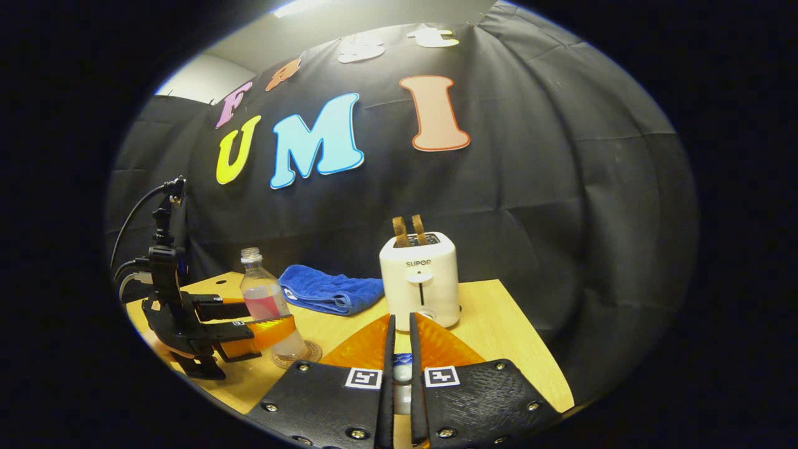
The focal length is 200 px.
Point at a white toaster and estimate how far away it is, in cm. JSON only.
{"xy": [416, 265], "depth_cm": 27.8}
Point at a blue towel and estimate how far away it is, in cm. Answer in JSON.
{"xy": [339, 295], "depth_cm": 39.1}
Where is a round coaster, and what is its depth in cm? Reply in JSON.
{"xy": [314, 350], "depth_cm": 23.9}
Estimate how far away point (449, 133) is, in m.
0.475
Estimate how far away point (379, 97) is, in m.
0.477
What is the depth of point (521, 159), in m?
0.422
